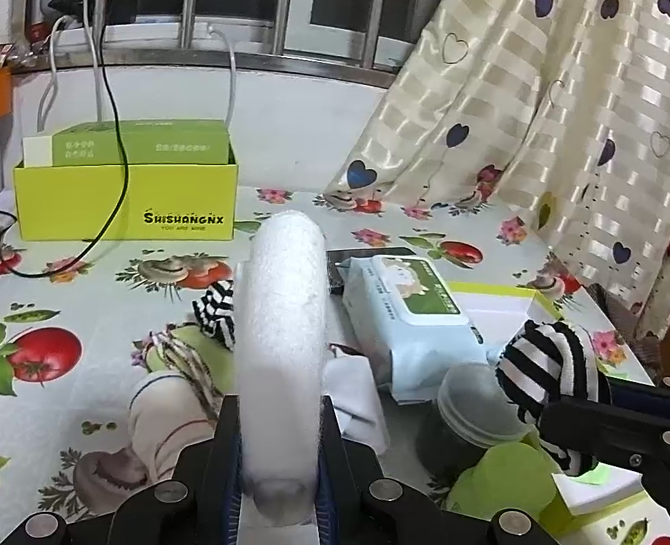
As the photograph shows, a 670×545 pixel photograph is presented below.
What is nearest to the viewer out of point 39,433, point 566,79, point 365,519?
point 365,519

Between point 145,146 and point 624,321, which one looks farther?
point 624,321

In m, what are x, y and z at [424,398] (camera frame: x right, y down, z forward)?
(0.067, 0.090, 0.296)

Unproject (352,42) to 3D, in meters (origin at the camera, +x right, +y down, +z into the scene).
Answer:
(0.042, -0.393, 0.653)

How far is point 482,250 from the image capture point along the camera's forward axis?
639 millimetres

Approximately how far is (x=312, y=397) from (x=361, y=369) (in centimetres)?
18.6

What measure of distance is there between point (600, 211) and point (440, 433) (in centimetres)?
78.9

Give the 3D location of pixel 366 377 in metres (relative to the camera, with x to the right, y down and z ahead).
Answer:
(0.021, 0.068, 0.273)

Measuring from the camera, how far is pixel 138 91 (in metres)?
0.555

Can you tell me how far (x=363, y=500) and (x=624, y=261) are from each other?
1.001 metres

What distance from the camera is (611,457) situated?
108 millimetres

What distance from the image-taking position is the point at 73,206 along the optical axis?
42.0 centimetres

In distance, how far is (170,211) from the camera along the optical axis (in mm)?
466

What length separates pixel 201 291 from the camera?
1.317 feet

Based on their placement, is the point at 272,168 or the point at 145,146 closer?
the point at 145,146

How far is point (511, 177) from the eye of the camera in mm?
708

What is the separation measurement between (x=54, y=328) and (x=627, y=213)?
1025 millimetres

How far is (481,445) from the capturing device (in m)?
0.234

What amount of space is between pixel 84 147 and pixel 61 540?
0.452m

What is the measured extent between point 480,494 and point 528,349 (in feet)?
0.364

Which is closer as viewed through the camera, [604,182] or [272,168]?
[272,168]

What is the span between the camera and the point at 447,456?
259mm

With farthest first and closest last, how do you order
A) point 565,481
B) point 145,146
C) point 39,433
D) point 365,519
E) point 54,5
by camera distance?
1. point 54,5
2. point 145,146
3. point 565,481
4. point 39,433
5. point 365,519
